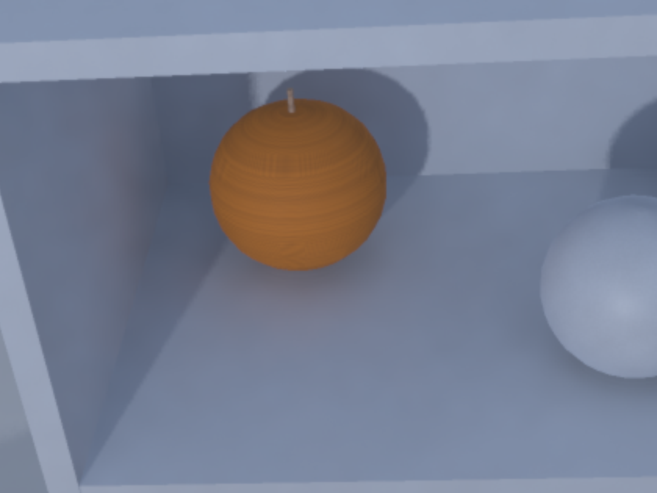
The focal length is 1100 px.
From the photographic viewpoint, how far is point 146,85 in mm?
510

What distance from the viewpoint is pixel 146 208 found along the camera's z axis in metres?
0.50

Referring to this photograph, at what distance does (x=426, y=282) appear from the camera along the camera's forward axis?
47.1 cm

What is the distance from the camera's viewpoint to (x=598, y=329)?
381 mm

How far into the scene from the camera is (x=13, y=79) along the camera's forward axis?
29.6 cm

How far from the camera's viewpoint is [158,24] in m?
0.29

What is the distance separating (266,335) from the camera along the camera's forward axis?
448mm

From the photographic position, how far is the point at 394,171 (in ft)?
1.78

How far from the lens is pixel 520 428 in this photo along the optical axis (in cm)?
39.6
